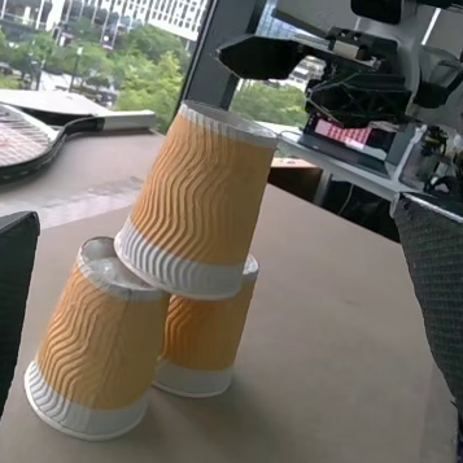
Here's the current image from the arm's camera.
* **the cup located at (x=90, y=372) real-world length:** 87 mm
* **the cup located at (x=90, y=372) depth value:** 253 mm
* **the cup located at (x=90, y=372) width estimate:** 60 mm
